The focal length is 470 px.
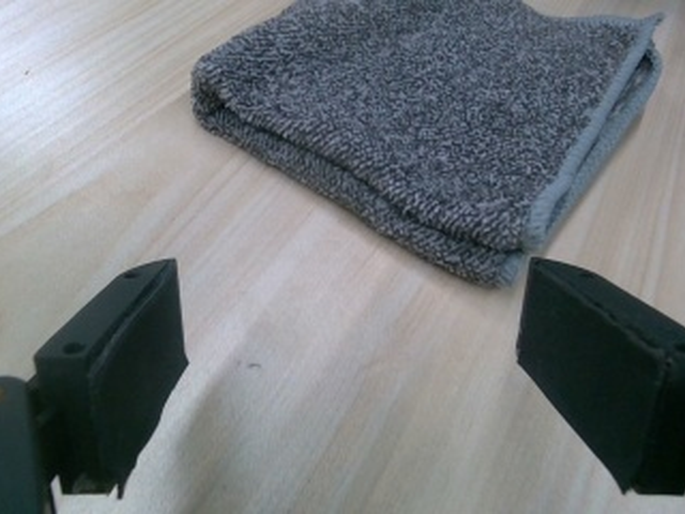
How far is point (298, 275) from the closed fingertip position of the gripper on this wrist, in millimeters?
35

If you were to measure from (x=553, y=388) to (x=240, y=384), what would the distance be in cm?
7.7

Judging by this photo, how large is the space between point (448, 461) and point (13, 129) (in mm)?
184

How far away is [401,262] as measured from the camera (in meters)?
0.154

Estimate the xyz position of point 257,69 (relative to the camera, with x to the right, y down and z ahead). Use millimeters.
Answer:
(-31, -68, 166)

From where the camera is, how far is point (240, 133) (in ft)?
0.545

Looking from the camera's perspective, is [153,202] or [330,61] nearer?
[153,202]

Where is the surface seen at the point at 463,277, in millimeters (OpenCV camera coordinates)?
(39, 7, 153)

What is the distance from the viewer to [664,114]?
0.210 meters

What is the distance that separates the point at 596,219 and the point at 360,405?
111 millimetres

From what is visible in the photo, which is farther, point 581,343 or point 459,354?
point 459,354

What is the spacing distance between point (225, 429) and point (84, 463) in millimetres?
58

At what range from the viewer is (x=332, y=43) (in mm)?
176

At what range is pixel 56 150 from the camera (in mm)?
159

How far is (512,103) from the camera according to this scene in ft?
0.568

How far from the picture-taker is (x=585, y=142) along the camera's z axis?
16.6 centimetres

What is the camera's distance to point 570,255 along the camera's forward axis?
163 millimetres

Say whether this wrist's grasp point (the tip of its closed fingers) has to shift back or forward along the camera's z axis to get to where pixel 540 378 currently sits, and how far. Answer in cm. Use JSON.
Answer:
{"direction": "back", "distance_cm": 2.2}

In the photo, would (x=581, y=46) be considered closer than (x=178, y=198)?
No

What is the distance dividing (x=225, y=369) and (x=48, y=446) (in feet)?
0.224

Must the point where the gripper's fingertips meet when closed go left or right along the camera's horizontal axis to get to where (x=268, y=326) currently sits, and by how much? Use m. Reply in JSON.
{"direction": "left", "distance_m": 0.022}

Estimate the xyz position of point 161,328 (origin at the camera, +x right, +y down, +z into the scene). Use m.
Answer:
(-0.034, 0.013, 0.084)

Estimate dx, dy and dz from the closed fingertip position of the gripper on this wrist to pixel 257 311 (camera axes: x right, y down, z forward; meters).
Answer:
(-0.025, 0.009, 0.023)

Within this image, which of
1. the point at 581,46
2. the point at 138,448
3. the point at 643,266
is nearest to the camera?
the point at 138,448

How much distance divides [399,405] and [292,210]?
0.072 meters

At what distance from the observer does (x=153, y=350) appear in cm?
7.9

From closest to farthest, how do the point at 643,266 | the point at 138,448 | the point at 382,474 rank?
1. the point at 138,448
2. the point at 382,474
3. the point at 643,266
